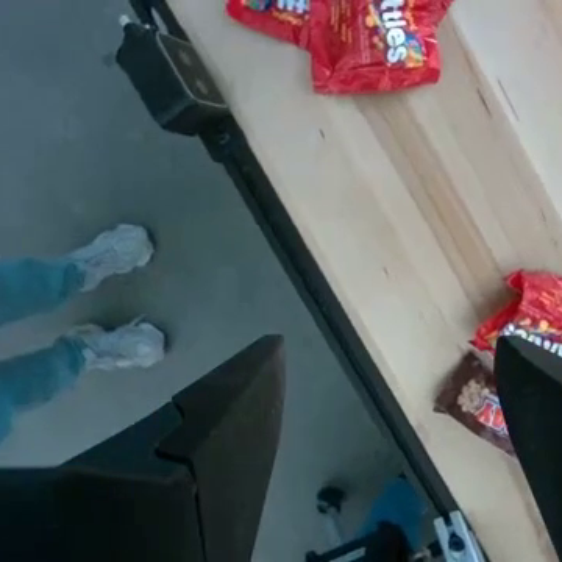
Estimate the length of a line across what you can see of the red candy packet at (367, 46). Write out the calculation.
True size ~ 7.4 cm
Opposite edges: (308, 46), (437, 46)
Apparent size = 437 - 308 = 129 px
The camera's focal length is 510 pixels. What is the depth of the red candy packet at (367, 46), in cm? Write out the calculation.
Distance from the camera = focal length * true size / apparent size = 510 * 7.4 / 129 = 29.3 cm
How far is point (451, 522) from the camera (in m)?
0.336
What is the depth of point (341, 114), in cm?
30.3
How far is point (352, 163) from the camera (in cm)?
30.7
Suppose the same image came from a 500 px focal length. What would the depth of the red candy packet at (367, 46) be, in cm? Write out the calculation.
Distance from the camera = focal length * true size / apparent size = 500 * 7.4 / 129 = 28.7 cm
